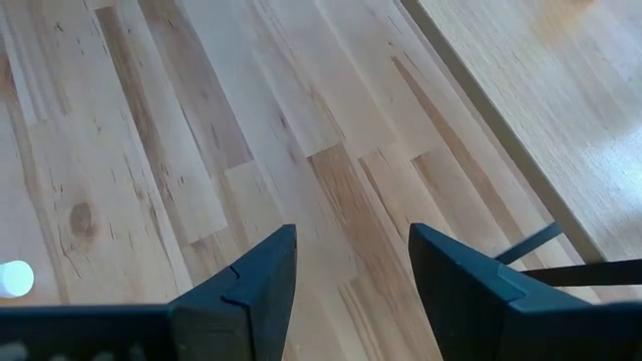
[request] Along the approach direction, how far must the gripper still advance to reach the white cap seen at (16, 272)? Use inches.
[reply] About 4.3 in, forward only.
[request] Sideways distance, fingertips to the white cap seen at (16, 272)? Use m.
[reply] 0.251 m left, roughly.
